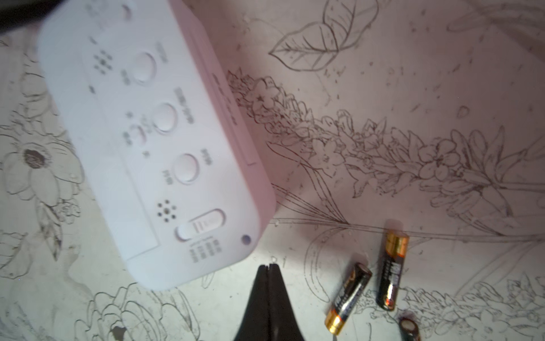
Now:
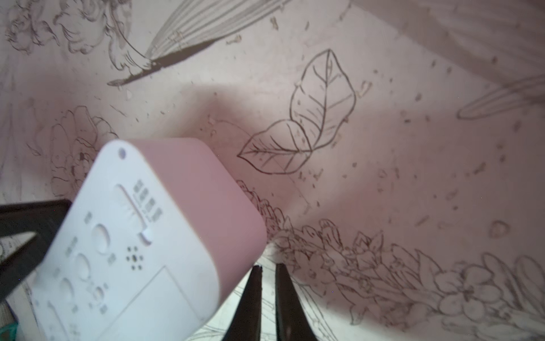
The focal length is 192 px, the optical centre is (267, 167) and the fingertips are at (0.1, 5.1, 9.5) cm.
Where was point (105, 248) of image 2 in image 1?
[147, 76]
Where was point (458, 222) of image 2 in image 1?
[438, 108]
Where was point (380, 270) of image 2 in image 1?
[380, 149]
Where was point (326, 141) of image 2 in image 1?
[350, 43]
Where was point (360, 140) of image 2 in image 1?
[377, 43]
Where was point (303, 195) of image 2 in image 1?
[326, 90]
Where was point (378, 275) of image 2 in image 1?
[379, 153]
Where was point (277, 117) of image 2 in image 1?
[311, 19]
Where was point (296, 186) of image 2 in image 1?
[320, 81]
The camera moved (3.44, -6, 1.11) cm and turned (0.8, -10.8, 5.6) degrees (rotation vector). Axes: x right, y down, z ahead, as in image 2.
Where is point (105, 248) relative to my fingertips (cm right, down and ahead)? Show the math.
Match in image 1: (147, 76)
Lens distortion: small, but non-square pixels can throw off triangulation
Depth by eye ≈ 8.2 cm
Right of the camera ≈ -6.9 cm
Down from the camera ≈ 3.2 cm
Offset = (right, down, depth) − fingertips = (-6.9, 3.2, 8.2) − (0.1, 5.1, 9.5) = (-7.0, -1.9, -1.3) cm
Would closing now pinch that exact spot? no
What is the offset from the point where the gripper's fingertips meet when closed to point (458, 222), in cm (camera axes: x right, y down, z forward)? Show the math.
Match in image 1: (438, 108)
Lens distortion: small
Without the rotation = (438, 108) rotated by (-0.8, 10.8, -5.6) degrees = (507, 76)
Shift in y = 76 − 222 = -146 px
Pixels from centre = 76 − 167 = -91 px
Depth = (focal length × move down − pixels from centre × move ahead) ÷ shift = (192 × (-6) − (-91) × 1.11) ÷ (-146) = (-1152 − (-101.01)) ÷ (-146) = -1050.99 ÷ (-146) = 7.2 cm
Right of the camera = (x − centre x) × depth ÷ focal length = (458 − 267) × 7.2 ÷ 192 = 7.2 cm
Down from the camera = (y − centre y) × depth ÷ focal length = (222 − 167) × 7.2 ÷ 192 = 2.1 cm
Offset = (right, down, depth) − fingertips = (7.2, 2.1, 7.2) − (0.1, 5.1, 9.5) = (7.1, -3.0, -2.3) cm
Would closing now pinch that exact spot? no
